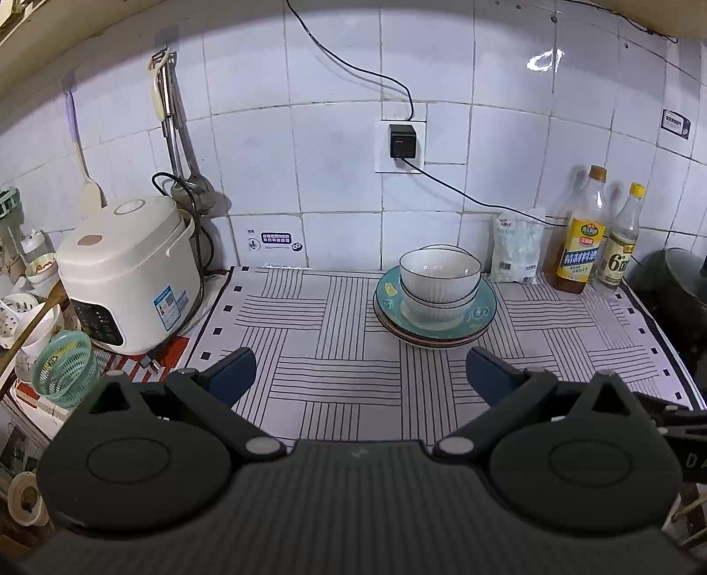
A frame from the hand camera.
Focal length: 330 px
what is distance of the white rice cooker at (x=128, y=269) to the camera
Measure in centimetres.
Answer:
Approximately 40.5 centimetres
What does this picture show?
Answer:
It shows a kitchen counter against a tiled wall, with various kitchen items on it and black robotic gripper parts in the foreground.
From this vantage point, how far off is the spot at (x=322, y=379) (centimetres)?
Answer:
Approximately 45.8 centimetres
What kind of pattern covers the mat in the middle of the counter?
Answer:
It has blocks of dark parallel lines running in alternating directions on a light background.
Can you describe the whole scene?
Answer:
A kitchen counter stands against a white tiled wall, with a rice cooker on the left, stacked bowls and plates near the middle, and two bottles on the right. Utensils hang on the wall at the left, and a black plug sits in a wall socket with a cord running from it. Black gripper parts fill the bottom of the view.
Find the distance between the striped mat at (x=336, y=353) and the camera. Measure in centimetres.
Answer:
Approximately 49.7 centimetres
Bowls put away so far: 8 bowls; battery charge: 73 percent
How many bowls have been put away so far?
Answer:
So far, 8 bowls have been put away.
If you measured from the camera, how much farther would the spot at (x=494, y=268) be than the spot at (x=169, y=389) (centimetres)?
Answer:
Approximately 54.9 centimetres
